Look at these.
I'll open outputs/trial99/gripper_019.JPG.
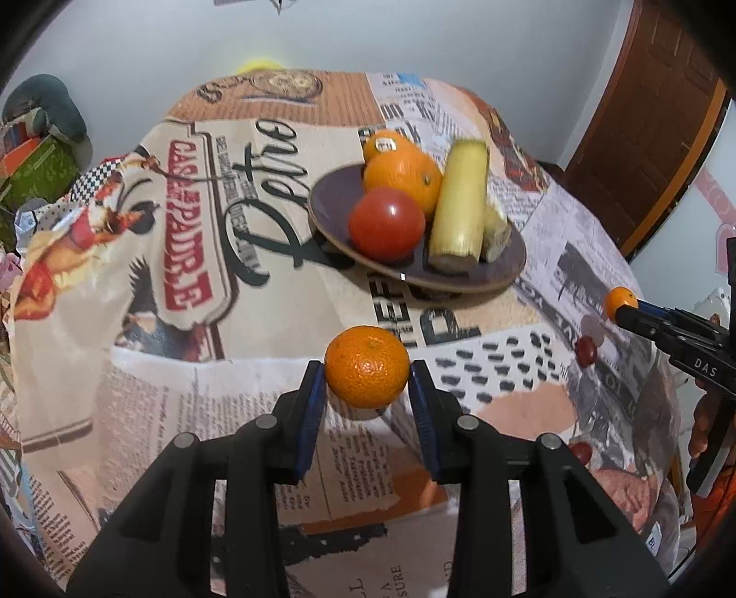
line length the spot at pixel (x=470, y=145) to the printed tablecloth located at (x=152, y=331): 10 inches
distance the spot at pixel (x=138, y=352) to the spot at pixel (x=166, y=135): 11 inches
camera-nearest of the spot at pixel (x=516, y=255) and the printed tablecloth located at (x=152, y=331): The printed tablecloth located at (x=152, y=331)
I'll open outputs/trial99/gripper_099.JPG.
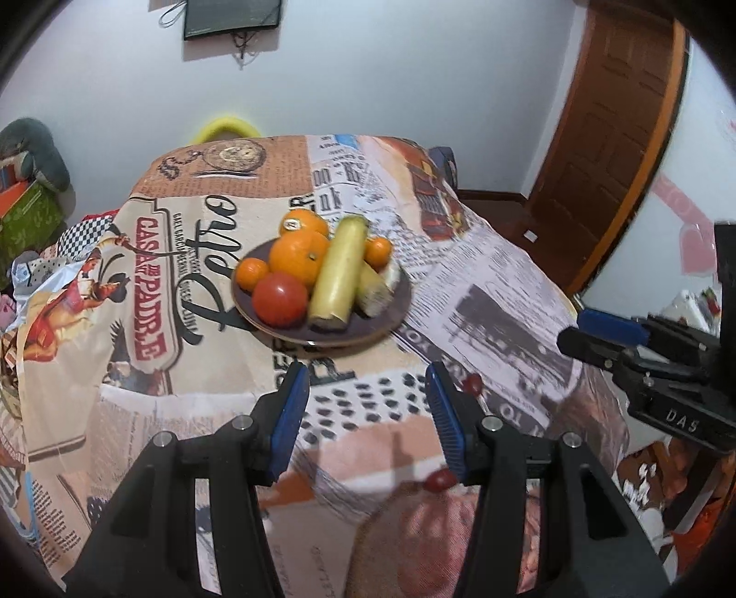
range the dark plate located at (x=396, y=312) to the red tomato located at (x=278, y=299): 5 inches
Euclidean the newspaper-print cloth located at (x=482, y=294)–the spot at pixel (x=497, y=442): 12 inches
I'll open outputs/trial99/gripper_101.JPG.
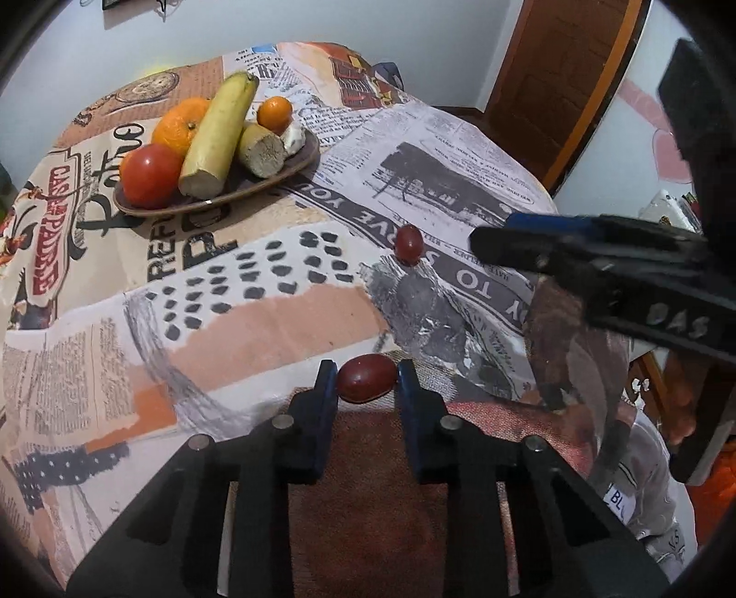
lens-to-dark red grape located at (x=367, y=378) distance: 4 inches
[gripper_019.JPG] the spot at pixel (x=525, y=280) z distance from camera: 9 inches
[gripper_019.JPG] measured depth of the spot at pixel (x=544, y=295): 9 inches
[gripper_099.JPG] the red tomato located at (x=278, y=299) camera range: 9 inches
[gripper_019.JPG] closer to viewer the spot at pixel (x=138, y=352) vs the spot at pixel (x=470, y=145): The spot at pixel (x=138, y=352)
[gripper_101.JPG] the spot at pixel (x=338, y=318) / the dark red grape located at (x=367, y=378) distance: 2 inches
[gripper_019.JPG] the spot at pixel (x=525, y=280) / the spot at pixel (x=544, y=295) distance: 1 inch
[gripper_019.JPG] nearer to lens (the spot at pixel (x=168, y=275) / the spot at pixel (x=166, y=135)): The spot at pixel (x=168, y=275)
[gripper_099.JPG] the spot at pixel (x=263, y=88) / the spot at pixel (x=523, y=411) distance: 53 inches
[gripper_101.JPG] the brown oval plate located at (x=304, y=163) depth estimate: 7 inches
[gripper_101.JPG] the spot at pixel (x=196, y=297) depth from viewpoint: 6 inches
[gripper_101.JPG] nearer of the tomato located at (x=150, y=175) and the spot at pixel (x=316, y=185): The tomato located at (x=150, y=175)
